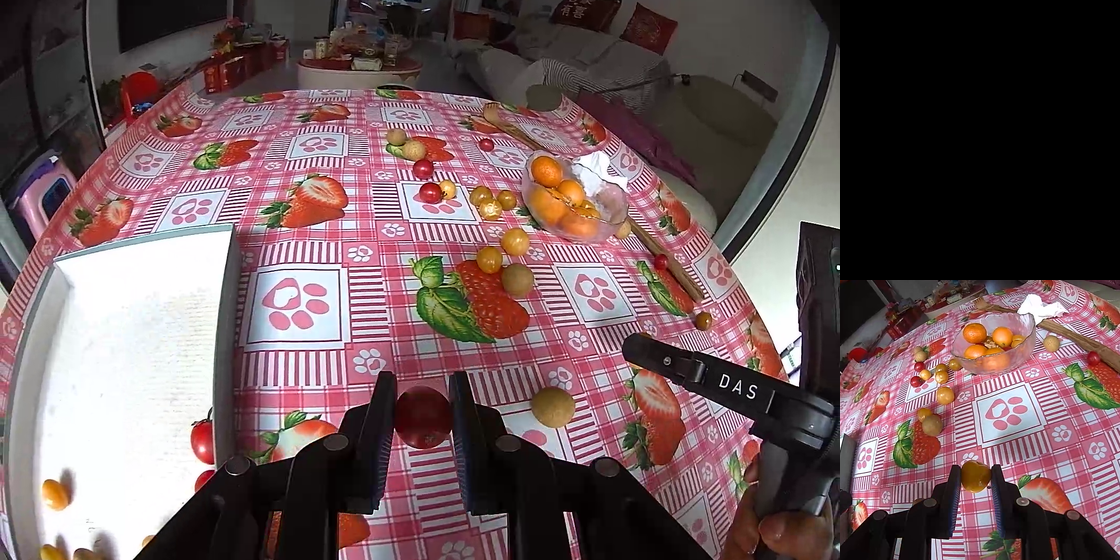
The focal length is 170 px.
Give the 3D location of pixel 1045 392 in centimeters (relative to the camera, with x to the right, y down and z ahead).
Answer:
(7.6, -3.3, 18.5)

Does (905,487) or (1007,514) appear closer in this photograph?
(1007,514)

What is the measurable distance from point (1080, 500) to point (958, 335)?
0.886 feet

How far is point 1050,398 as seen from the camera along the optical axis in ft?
0.583

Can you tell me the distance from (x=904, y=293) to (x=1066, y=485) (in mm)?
5132

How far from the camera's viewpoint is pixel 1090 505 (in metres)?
0.106

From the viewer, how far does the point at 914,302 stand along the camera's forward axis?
3.133 meters

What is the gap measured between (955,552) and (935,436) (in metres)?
0.140

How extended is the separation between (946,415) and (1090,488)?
187mm

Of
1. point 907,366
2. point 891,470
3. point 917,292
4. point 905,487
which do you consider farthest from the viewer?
point 917,292

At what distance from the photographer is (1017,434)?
171mm

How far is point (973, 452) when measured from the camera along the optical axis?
0.177 metres

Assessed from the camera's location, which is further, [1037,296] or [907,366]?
[907,366]

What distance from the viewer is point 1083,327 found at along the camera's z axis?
0.225 m

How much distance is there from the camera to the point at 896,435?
24.1 cm

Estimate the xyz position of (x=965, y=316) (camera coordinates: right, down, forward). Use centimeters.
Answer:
(-3.8, -29.8, 42.0)

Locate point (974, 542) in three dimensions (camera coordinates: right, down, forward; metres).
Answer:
(-0.004, 0.111, 0.123)

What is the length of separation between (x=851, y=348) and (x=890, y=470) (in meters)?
2.725

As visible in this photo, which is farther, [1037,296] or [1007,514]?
[1037,296]

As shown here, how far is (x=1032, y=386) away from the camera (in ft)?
0.645

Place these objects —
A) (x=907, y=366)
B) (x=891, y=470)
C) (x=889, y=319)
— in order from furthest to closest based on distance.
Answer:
(x=889, y=319) > (x=907, y=366) > (x=891, y=470)

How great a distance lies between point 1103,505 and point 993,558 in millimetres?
106

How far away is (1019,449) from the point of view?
0.160 metres
